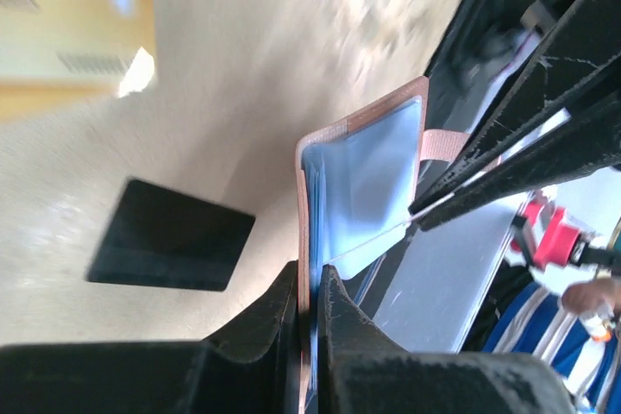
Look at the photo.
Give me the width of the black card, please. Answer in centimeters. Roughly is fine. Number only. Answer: 5
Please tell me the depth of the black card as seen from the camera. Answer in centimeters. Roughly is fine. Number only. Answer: 20
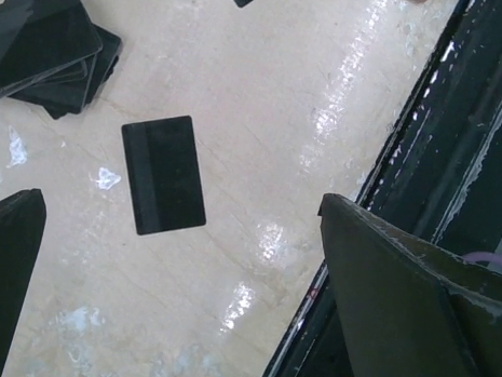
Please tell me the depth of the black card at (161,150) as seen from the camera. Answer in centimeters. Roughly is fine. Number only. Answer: 35
